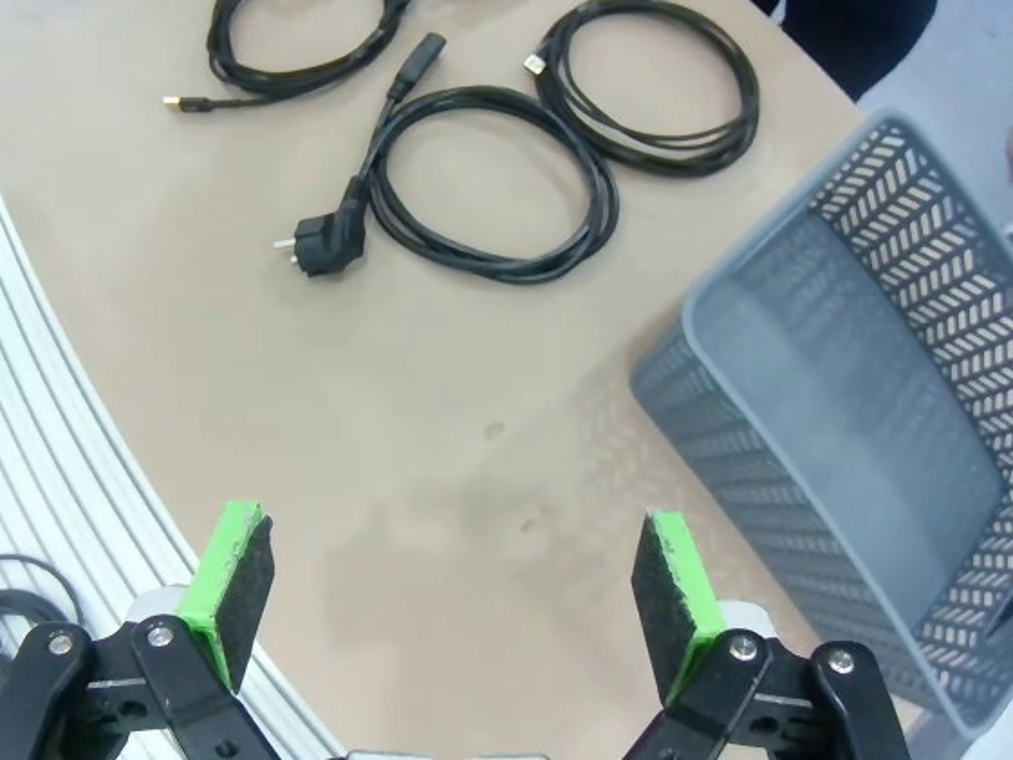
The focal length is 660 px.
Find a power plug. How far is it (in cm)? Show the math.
Position in the image: (331, 237)
Edges: (296, 266), (365, 211)
Size in pixels = √((365 − 296)² + (266 − 211)²) = 88 px
Actual size ≈ 5.3 cm
Depth = focal length × actual size ÷ size in pixels = 660 × 5.3 ÷ 88 = 39.8 cm
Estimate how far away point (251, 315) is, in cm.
40.3
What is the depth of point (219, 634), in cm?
9.5
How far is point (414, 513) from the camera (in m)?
0.372
